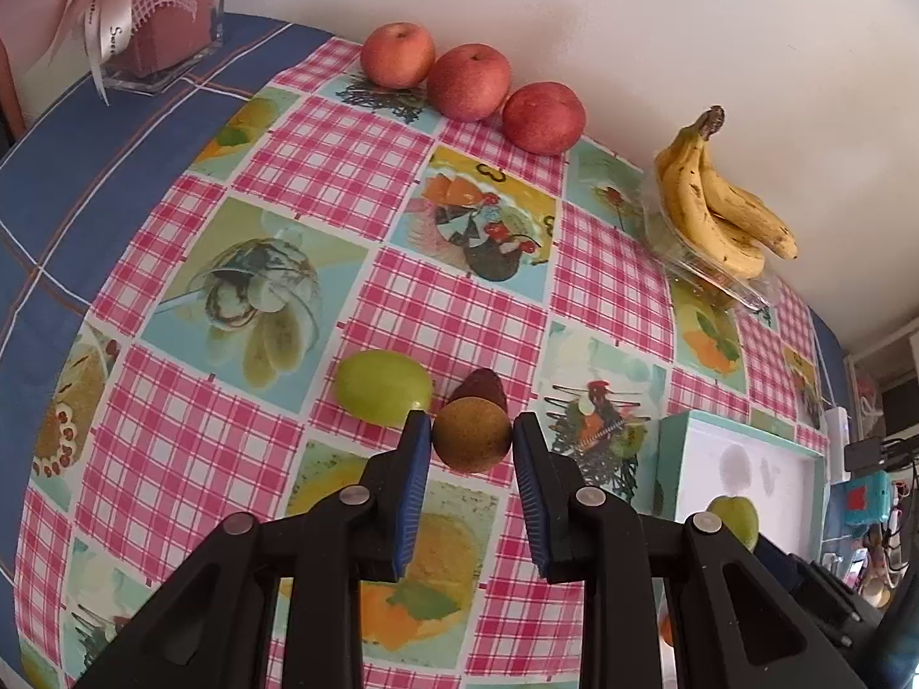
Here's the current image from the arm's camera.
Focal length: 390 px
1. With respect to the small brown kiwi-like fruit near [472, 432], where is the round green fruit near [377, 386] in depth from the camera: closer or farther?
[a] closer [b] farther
b
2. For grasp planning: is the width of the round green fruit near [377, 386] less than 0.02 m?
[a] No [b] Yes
a
